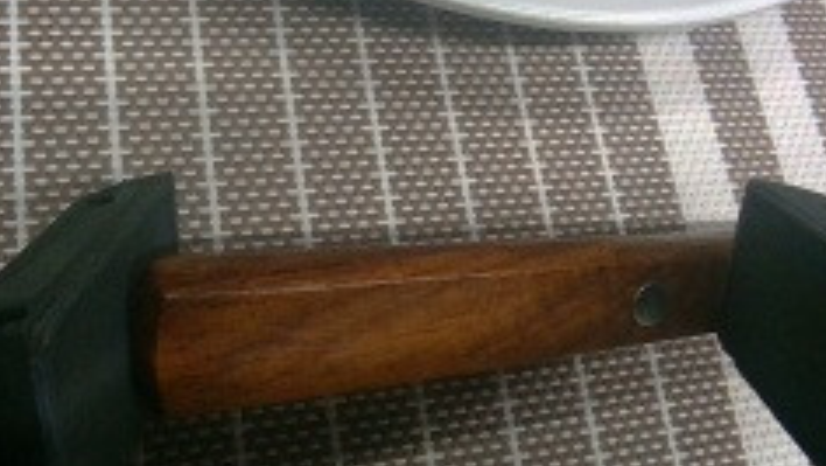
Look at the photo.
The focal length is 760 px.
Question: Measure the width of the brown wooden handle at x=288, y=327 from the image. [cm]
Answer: 1.5 centimeters.

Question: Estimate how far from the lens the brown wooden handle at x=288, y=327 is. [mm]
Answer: 77 millimeters.

